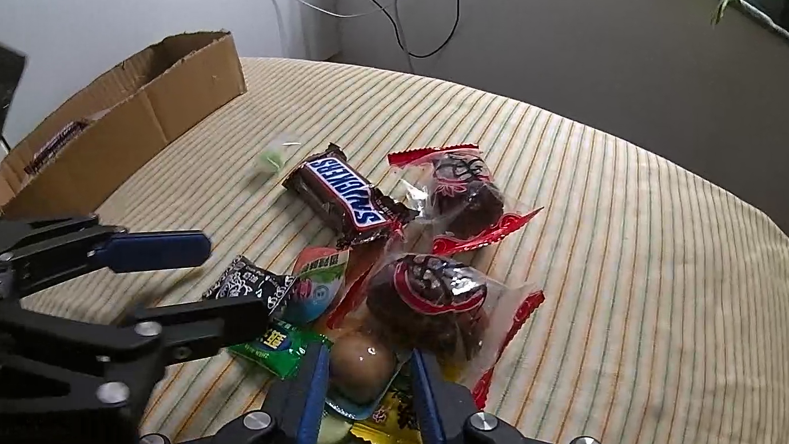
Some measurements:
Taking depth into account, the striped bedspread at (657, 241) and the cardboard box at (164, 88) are 0.362m apart.
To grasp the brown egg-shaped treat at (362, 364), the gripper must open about 0.023m.
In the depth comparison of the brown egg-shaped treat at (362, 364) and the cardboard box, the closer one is the brown egg-shaped treat.
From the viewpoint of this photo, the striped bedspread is 0.154m away.
